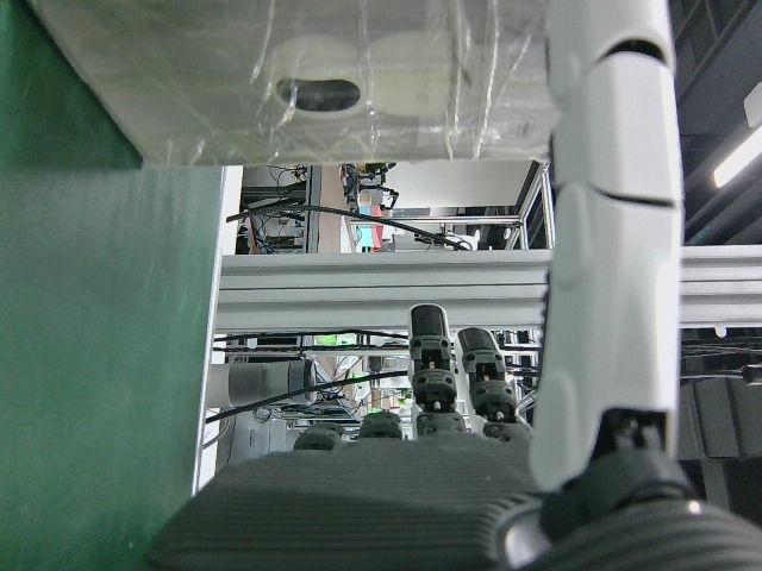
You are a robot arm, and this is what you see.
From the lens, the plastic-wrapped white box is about 6.4 inches away.
